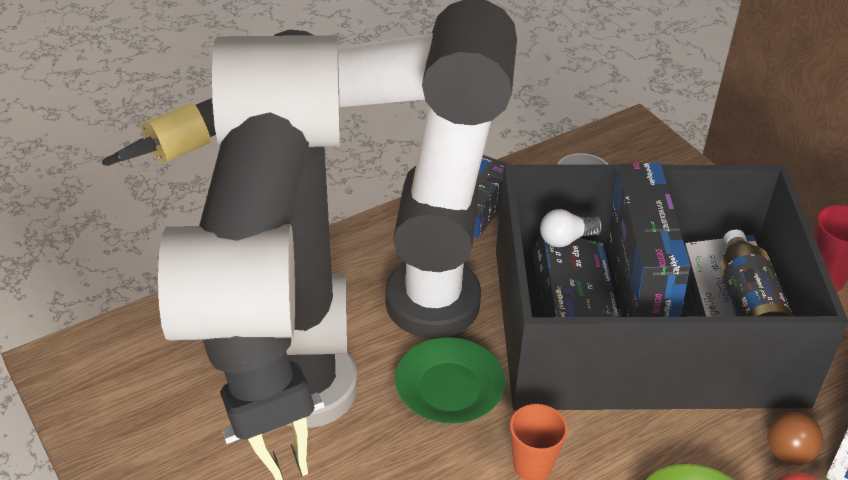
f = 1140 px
What's the distance from my viewpoint to the cup located at 536,434 (metres)? Just the number. -> 1.4
Depth to the ball located at 795,438, please. Give it in metres. Just the number. -> 1.4
Figure out whether pixel 700,130 or pixel 822,252 is nearer the camera. -> pixel 822,252
What's the front-to-back distance from the bottle located at 751,279 to pixel 7,32, relative to the camera (metres)? Just the number. -> 2.1
In this picture, how far from the camera is pixel 609,119 (metres)? Just the number. -> 2.0
Of the two, the box located at 574,280 and pixel 810,44, which is closest to the camera? -> box located at 574,280
